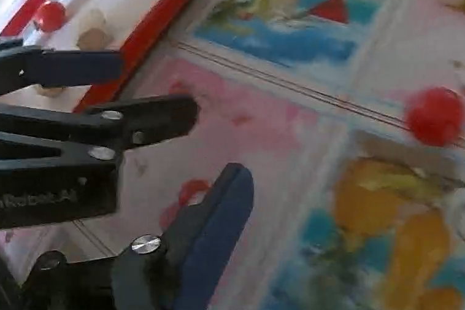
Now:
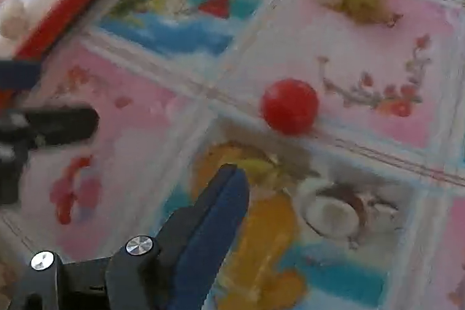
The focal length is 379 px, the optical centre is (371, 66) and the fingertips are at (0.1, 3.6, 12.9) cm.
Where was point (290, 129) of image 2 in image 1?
[437, 139]
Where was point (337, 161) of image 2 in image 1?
out of view
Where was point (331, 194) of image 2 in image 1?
out of view
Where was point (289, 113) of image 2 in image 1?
[435, 122]
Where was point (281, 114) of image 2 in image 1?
[427, 123]
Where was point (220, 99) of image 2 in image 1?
[354, 111]
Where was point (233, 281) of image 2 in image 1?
[385, 303]
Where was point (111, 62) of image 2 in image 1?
[220, 75]
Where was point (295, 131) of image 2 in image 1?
[442, 141]
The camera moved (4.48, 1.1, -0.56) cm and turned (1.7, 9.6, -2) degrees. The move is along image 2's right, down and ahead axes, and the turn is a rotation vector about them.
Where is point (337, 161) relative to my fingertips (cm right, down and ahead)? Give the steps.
In image 1: out of view, so can't triangulate
Depth by eye ≈ 20.1 cm
Right of the camera ≈ -1.8 cm
Down from the camera ≈ 5.2 cm
From the fingertips = (right, down, depth) - fingertips = (-1.8, 5.2, 20.1) - (0.1, 3.6, 12.9) = (-1.9, 1.6, 7.2) cm
Is that point where the fingertips would close? no
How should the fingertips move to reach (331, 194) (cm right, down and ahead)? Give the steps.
In image 1: out of view, so can't triangulate
Depth by eye ≈ 18.9 cm
Right of the camera ≈ -2.1 cm
Down from the camera ≈ 6.7 cm
From the fingertips = (right, down, depth) - fingertips = (-2.1, 6.7, 18.9) - (0.1, 3.6, 12.9) = (-2.2, 3.1, 6.0) cm
Is that point where the fingertips would close? no
